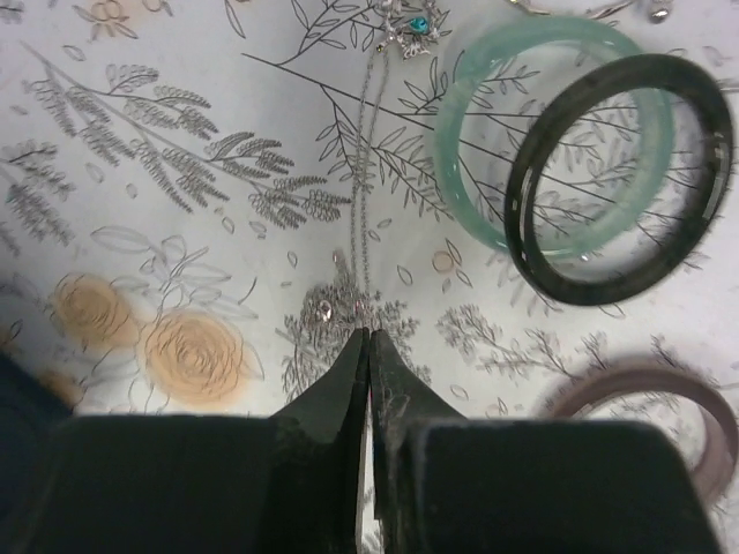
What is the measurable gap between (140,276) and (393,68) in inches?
4.44

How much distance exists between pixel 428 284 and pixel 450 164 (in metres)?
0.042

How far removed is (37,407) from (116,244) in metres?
0.064

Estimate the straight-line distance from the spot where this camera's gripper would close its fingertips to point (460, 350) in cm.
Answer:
3.8

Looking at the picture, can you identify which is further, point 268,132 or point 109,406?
point 109,406

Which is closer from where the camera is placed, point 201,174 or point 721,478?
point 201,174

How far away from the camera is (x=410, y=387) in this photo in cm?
9.5

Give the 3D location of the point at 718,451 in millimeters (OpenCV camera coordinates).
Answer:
(135, 66, 175)

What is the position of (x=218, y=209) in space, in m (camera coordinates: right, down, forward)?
(-0.053, -0.025, 0.154)

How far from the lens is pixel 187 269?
160 millimetres

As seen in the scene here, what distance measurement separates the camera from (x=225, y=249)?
158mm

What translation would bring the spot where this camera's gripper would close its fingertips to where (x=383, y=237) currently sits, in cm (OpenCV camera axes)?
(0.4, -3.4, 0.7)

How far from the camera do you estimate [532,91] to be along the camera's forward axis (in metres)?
0.142

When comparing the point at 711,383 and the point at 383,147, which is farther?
the point at 711,383

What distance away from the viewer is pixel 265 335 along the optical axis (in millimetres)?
167

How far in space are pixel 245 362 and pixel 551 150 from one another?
0.127 meters

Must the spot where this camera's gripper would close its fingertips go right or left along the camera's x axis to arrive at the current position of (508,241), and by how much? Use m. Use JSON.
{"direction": "right", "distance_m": 0.042}

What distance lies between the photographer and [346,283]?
0.161 m

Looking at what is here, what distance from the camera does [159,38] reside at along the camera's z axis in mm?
139

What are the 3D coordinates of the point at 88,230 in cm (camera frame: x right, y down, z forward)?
(-10.0, -1.8, 15.7)

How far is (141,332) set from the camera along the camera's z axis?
168mm

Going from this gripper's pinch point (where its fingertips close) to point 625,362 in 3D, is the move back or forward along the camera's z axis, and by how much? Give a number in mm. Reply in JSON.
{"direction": "forward", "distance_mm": 19}

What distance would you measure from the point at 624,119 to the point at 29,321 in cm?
22.1

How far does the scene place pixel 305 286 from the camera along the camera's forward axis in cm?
16.2

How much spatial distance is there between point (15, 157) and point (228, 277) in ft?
0.263
